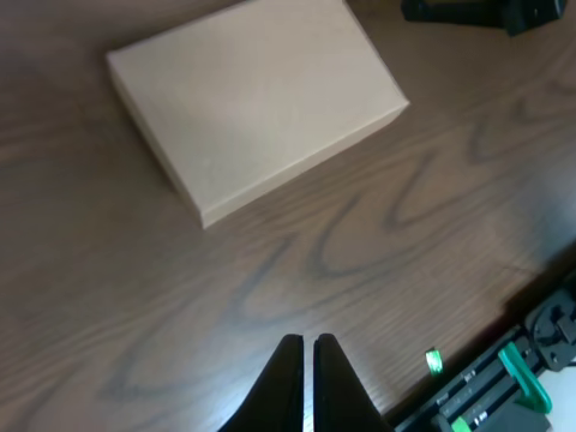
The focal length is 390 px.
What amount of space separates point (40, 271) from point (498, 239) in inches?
18.56

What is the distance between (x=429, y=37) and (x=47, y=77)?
0.423 m

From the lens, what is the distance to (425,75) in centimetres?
46.3

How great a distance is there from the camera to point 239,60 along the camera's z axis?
30.6 centimetres

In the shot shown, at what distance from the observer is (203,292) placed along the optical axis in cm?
36.9

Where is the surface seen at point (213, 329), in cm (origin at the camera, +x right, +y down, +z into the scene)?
(-6.9, 10.5, 36.5)

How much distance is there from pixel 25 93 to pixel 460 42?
487 millimetres

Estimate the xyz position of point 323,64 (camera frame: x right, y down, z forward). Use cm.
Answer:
(3.0, -12.5, 31.9)

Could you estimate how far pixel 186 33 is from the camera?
30.3cm

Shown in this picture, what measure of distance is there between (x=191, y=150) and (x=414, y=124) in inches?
10.92

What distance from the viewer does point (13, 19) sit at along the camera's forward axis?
0.380 m

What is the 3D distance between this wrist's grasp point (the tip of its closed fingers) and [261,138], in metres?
0.224

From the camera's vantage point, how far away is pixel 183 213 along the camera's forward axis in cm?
37.8

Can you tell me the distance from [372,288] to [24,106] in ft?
1.234

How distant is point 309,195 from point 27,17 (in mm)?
320

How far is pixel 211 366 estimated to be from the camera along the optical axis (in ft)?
1.177

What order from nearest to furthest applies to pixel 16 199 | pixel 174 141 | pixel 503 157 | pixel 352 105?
1. pixel 174 141
2. pixel 352 105
3. pixel 16 199
4. pixel 503 157

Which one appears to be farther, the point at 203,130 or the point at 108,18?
the point at 108,18

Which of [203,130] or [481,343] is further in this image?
[481,343]

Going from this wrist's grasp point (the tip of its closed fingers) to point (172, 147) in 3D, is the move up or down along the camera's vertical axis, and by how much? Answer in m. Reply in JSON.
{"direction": "up", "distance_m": 0.083}

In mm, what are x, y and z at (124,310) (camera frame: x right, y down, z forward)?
(-145, 84, 353)

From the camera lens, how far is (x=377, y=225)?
415 mm

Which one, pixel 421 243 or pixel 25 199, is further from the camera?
pixel 421 243

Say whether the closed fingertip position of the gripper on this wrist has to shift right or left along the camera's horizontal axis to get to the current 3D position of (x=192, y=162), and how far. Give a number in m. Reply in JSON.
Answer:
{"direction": "left", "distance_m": 0.072}

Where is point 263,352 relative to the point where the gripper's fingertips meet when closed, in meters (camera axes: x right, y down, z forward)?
(-0.026, 0.095, 0.275)

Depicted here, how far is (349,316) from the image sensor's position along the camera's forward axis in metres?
0.392

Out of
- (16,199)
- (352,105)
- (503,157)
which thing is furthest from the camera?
(503,157)
